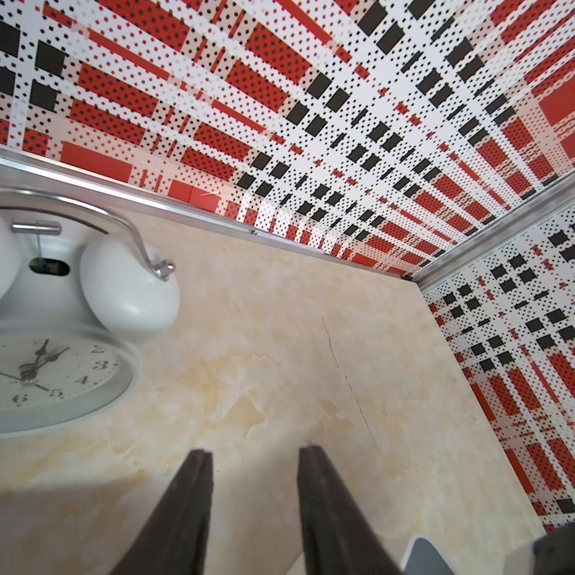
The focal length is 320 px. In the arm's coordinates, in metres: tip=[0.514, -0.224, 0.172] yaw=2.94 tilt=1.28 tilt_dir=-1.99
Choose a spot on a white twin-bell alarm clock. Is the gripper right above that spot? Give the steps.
White twin-bell alarm clock: at (6, 304)
Spot straight below the gripper: (100, 534)
Gap right in the picture ≈ -0.080 m
Gap up in the picture ≈ 0.048 m
Picture right, in the arm's axes = (cos(yaw), sin(yaw)) = (cos(2.94), sin(2.94)) = (-0.980, 0.200)
Picture up, in the arm's axes = (-sin(yaw), cos(yaw)) = (-0.200, -0.980)
Move = gap right × picture right + gap up × picture up = -0.080 × (-0.980, 0.200) + 0.048 × (-0.200, -0.980) = (0.069, -0.063) m
Goal = tip + move = (0.514, -0.224) + (0.069, -0.063) = (0.583, -0.287) m
Length of the move = √(0.069² + (-0.063)²) = 0.093 m
Lined up (within 0.02 m)? 0.093 ≥ 0.02, so no
